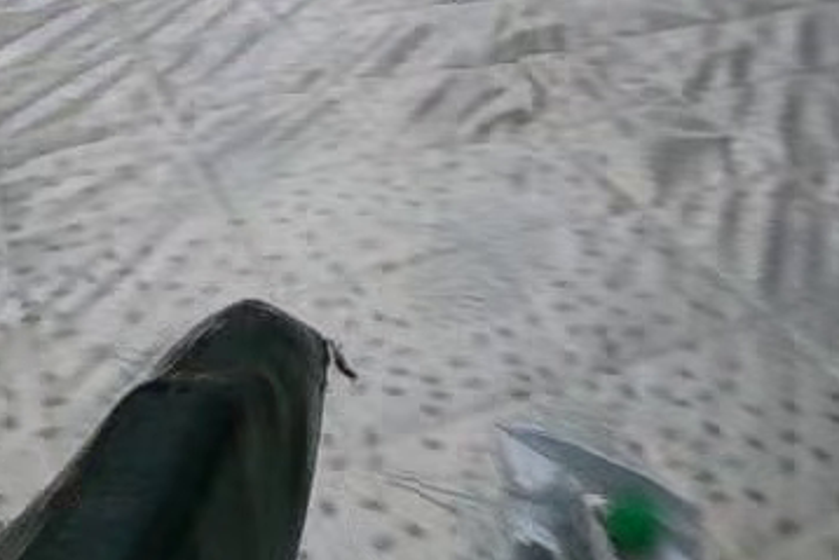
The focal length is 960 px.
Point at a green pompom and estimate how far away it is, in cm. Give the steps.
Pixel: (633, 521)
Edge pixels: (619, 496), (648, 554)
Span in the image = sqrt((648 - 619)^2 + (554 - 496)^2) = 65 px
Actual span ≈ 2.1 cm
Distance from the camera = focal length * actual span / span in the image = 960 * 2.1 / 65 = 31.0 cm
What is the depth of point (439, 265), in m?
0.435
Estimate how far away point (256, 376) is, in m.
0.080
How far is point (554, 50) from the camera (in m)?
0.622
